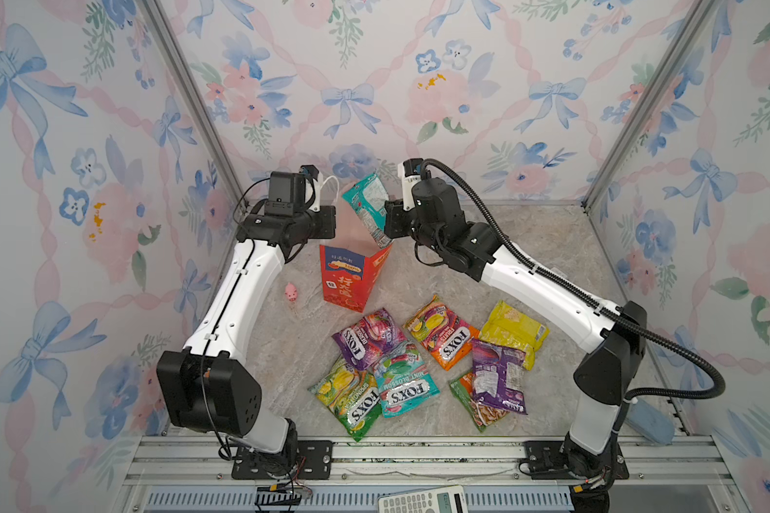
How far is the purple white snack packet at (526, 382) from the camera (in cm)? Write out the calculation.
Edges: (526, 351), (527, 414)
Real size ≈ 14.1 cm
Size in pixels = √((527 − 526)² + (414 − 351)²) = 63 px
Focal length ≈ 360 px
Distance from the camera = focal length × real size ÷ size in pixels = 360 × 14.1 ÷ 63 = 80.6 cm
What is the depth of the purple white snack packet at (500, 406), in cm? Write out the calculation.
Edges: (473, 398), (527, 414)
Real size ≈ 12.0 cm
Size in pixels = √((527 − 473)² + (414 − 398)²) = 56 px
Distance from the camera = focal length × real size ÷ size in pixels = 360 × 12.0 ÷ 56 = 77.1 cm
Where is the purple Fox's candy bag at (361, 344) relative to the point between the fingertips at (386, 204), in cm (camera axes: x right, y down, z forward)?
-6.2, 32.6, 10.4
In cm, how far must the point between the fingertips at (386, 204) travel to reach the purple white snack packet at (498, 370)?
46.1
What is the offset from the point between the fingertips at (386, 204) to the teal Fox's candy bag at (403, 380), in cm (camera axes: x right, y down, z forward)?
3.8, 39.5, 6.2
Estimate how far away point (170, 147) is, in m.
0.887
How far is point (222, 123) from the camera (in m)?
1.031
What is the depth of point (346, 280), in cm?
84.9
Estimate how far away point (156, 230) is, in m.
0.823
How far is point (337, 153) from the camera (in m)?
1.123
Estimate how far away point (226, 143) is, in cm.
108.9
